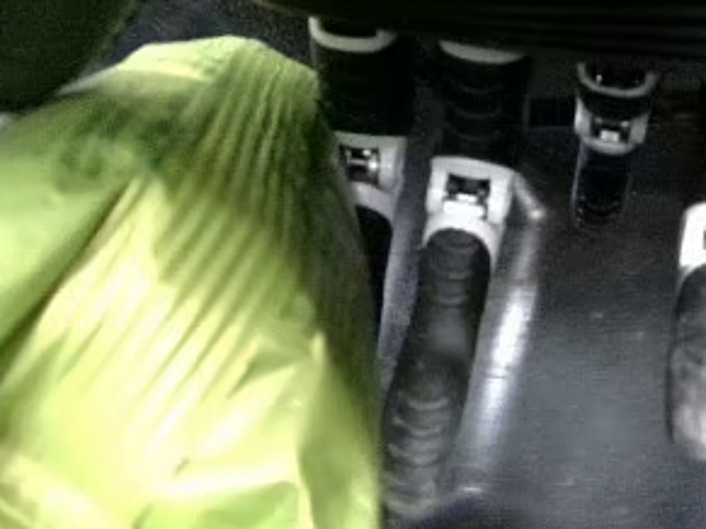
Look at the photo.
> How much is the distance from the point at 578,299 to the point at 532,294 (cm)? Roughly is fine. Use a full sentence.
The direct distance between the point at 578,299 and the point at 532,294 works out to 2 centimetres.
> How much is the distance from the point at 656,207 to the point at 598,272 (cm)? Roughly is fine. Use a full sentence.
The direct distance between the point at 656,207 and the point at 598,272 works out to 4 centimetres.
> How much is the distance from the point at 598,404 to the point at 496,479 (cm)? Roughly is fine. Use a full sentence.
The direct distance between the point at 598,404 and the point at 496,479 works out to 5 centimetres.
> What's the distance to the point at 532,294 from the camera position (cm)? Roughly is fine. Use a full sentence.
The estimated depth of the point at 532,294 from the camera is 37 centimetres.
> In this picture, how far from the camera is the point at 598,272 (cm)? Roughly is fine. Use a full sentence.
Relative to the camera, the point at 598,272 sits at a depth of 35 centimetres.
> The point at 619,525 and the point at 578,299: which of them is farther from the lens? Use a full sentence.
From the camera's viewpoint, the farther of the point at 619,525 and the point at 578,299 is the point at 578,299.
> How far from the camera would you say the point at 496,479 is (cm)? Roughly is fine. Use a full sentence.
The camera sees the point at 496,479 at a depth of 35 centimetres.
